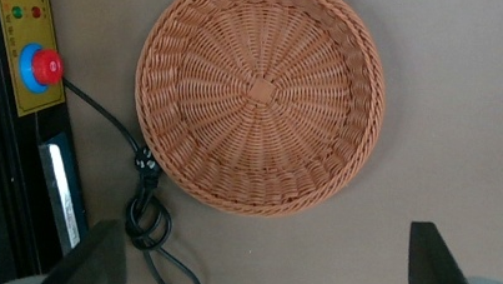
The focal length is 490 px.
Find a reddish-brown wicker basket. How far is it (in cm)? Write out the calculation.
Pixel: (260, 79)
Edges: (136, 91), (383, 91)
Size in the image = 383 - 136 = 247 px
Real size ~ 28.9 cm
Distance from the camera = focal length * real size / size in the image = 490 * 28.9 / 247 = 57.3 cm
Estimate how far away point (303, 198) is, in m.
0.577
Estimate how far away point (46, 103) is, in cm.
57.0
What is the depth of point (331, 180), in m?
0.575
